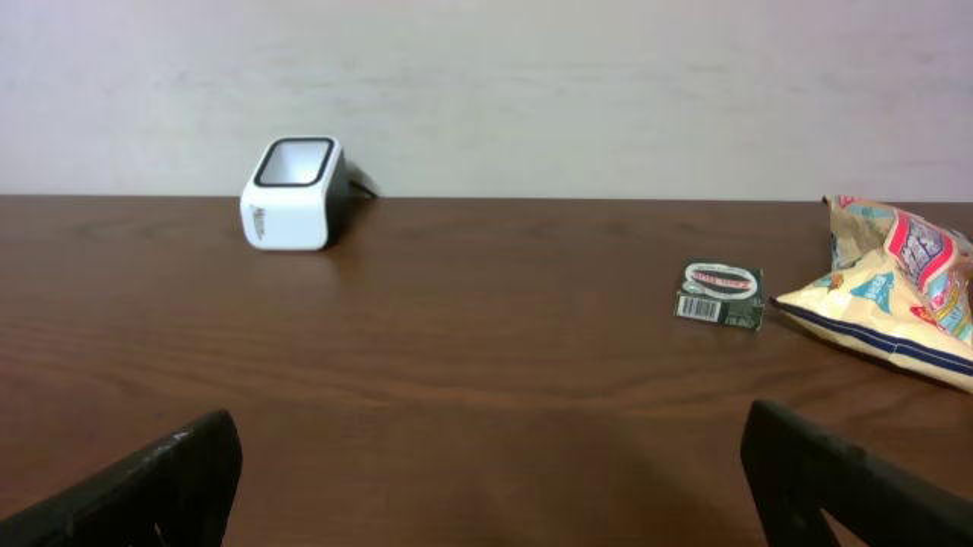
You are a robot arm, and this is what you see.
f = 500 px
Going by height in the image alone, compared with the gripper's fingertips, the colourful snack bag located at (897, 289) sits higher.
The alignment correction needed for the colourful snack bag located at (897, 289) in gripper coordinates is 299 mm to the right and 87 mm down.
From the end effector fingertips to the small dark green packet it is 356 mm.
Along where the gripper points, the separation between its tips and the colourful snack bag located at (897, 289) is 246 mm.
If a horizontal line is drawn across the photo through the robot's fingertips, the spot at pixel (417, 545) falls below it.
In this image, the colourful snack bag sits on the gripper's right.
